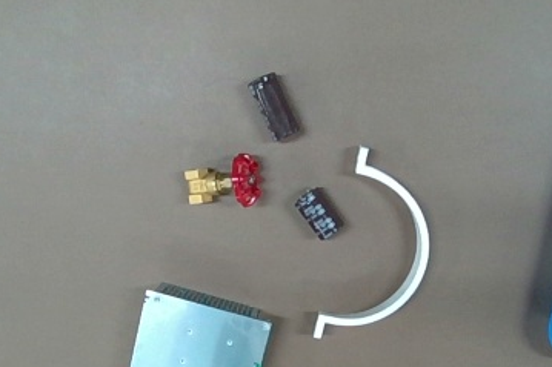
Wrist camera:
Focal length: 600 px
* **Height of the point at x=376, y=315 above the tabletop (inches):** 0.9
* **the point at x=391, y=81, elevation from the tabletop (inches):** 0.0
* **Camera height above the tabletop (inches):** 23.9
